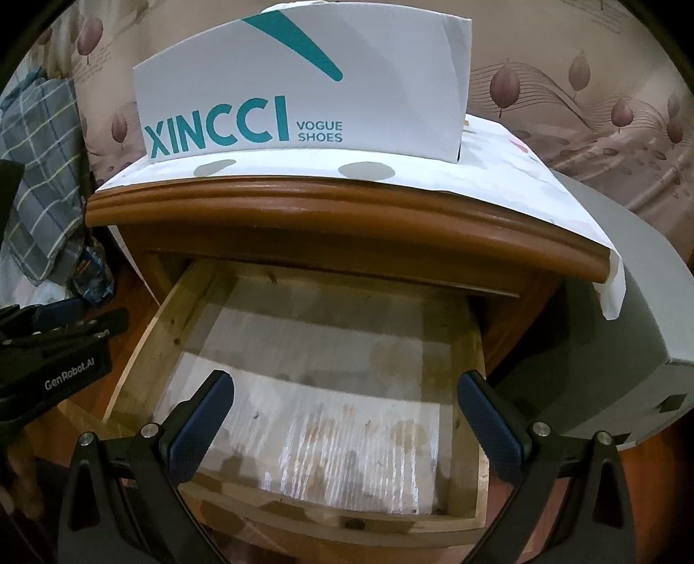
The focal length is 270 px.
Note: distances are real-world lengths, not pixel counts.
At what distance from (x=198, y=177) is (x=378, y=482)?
0.969ft

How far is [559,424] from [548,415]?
2.6 cm

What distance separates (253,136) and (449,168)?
0.480ft

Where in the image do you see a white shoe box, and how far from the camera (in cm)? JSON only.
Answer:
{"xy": [304, 87], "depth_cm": 13.8}

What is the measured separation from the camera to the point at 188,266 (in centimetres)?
31.3

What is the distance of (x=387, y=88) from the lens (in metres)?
0.13

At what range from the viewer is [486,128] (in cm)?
31.0

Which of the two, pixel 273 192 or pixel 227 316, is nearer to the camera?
pixel 273 192

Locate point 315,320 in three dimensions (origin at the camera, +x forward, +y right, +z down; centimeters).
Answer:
(34.2, -3.9, 3.3)

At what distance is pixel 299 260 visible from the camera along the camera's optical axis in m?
0.21

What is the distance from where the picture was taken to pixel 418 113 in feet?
0.46

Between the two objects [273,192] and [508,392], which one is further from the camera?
[508,392]

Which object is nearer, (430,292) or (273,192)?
(273,192)

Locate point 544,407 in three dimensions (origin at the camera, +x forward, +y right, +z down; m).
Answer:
(0.254, 0.256, 0.146)

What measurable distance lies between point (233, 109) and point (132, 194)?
0.344 feet

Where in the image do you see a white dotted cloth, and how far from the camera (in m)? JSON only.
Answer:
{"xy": [499, 174], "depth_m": 0.158}

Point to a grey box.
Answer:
(607, 330)

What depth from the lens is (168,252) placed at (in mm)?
231

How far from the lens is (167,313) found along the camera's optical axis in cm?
27.0

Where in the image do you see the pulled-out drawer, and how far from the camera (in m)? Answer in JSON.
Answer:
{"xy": [182, 321], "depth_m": 0.300}

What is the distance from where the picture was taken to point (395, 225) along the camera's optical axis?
0.13 m
